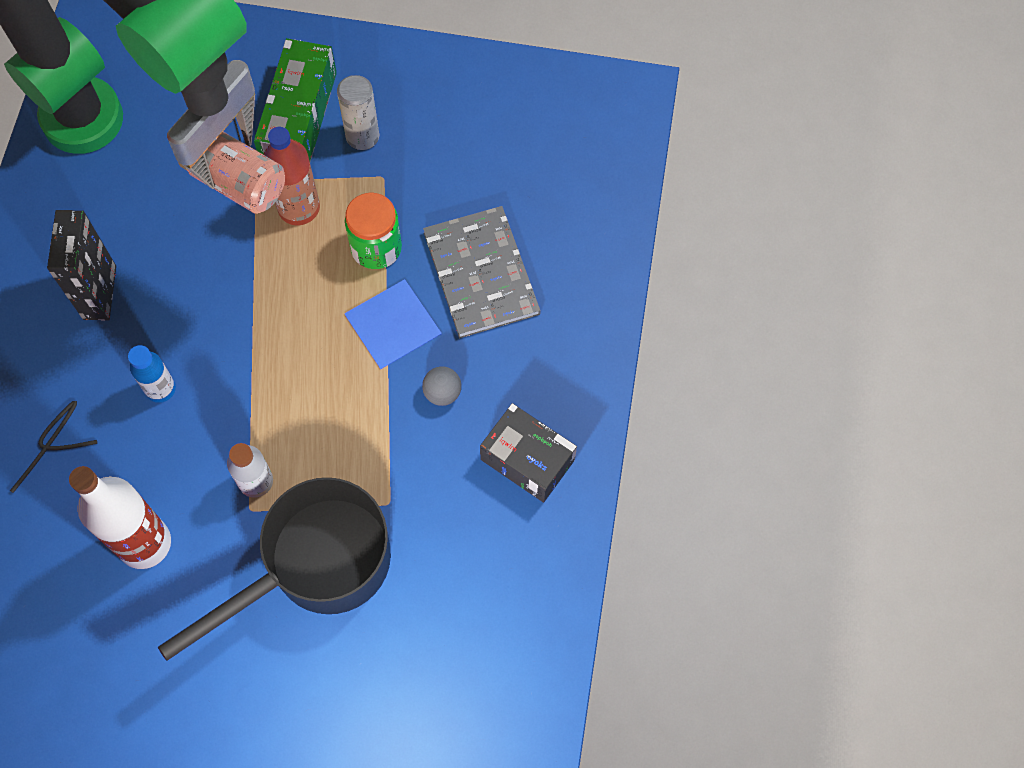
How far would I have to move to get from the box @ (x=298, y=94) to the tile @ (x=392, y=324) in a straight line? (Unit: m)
Approx. 0.39 m
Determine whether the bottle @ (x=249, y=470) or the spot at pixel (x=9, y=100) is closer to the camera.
The bottle @ (x=249, y=470)
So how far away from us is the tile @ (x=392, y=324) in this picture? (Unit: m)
Approx. 1.99 m
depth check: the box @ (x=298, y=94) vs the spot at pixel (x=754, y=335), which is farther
The spot at pixel (x=754, y=335)
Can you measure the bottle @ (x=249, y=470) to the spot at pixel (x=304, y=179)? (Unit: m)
Approx. 0.44 m
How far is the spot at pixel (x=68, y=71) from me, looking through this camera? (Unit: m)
Approx. 1.94 m
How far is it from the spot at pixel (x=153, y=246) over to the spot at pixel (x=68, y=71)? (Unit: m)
Approx. 0.28 m
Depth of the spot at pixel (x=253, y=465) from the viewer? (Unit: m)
Approx. 1.80 m
